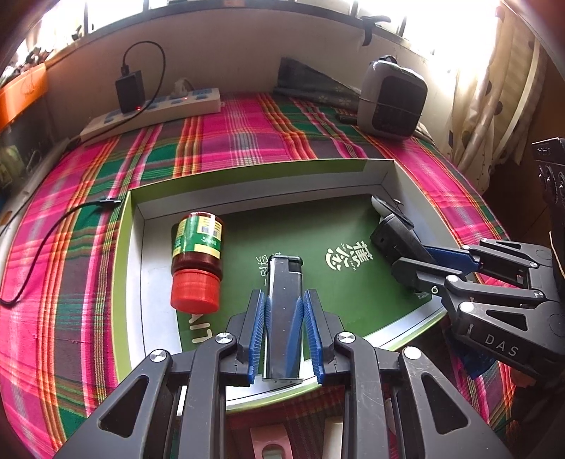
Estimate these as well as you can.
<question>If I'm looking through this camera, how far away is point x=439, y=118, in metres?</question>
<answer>I'd say 0.480 metres.</answer>
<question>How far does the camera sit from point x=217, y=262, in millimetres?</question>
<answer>It's about 114 millimetres away.</answer>
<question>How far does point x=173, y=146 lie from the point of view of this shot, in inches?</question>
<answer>8.7 inches, roughly.</answer>
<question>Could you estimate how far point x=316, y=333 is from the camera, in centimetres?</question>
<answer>About 8.2 centimetres from the camera.</answer>
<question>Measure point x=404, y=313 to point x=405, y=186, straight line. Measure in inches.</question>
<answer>I'd say 4.7 inches.</answer>
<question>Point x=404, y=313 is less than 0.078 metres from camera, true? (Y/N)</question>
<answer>N</answer>
